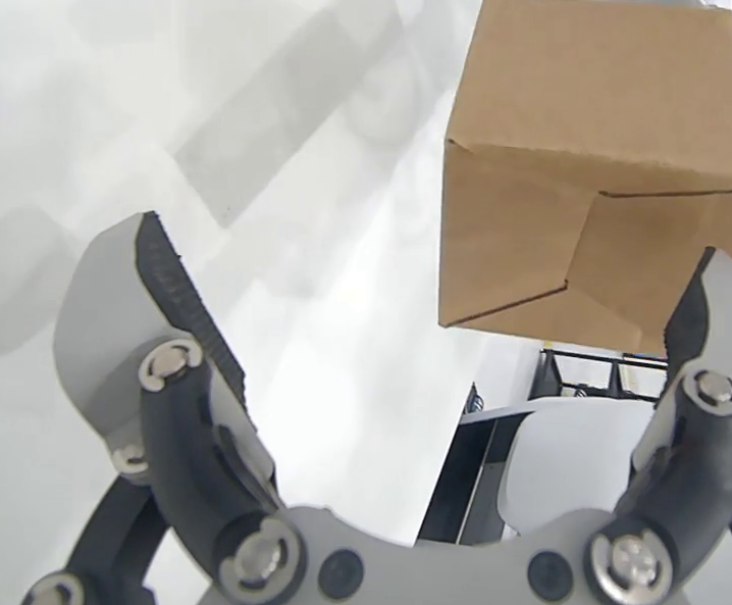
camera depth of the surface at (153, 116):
7 inches
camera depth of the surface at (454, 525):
30 inches
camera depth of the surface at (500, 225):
5 inches
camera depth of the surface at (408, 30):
11 inches
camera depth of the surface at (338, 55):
10 inches
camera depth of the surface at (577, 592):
2 inches
